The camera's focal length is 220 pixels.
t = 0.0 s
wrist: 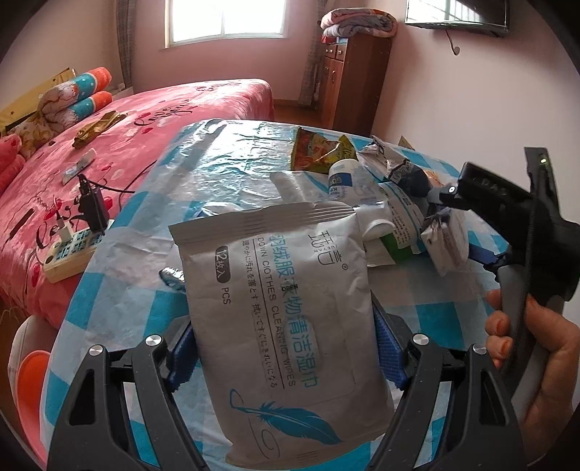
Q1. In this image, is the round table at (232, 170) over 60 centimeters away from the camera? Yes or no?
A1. No.

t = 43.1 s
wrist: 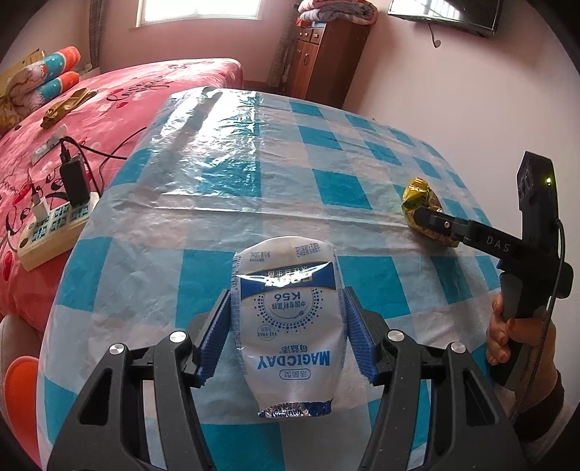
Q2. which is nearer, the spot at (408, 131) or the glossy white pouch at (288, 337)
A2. The glossy white pouch at (288, 337).

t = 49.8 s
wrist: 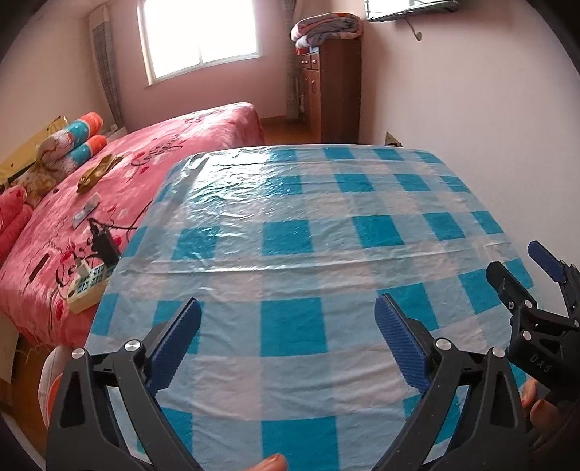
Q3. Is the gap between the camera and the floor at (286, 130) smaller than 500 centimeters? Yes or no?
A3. Yes.

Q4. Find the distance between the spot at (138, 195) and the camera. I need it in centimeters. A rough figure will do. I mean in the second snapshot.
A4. 15 centimeters.

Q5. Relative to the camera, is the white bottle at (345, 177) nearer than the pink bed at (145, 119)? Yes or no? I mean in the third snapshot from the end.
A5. Yes.

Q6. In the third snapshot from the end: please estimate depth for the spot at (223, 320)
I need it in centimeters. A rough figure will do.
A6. 9 centimeters.

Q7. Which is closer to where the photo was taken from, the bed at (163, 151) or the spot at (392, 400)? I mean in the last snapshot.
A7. The spot at (392, 400).

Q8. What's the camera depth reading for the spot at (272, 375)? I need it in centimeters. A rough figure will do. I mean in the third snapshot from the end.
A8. 8 centimeters.

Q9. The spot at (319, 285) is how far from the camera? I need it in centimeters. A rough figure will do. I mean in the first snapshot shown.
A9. 9 centimeters.

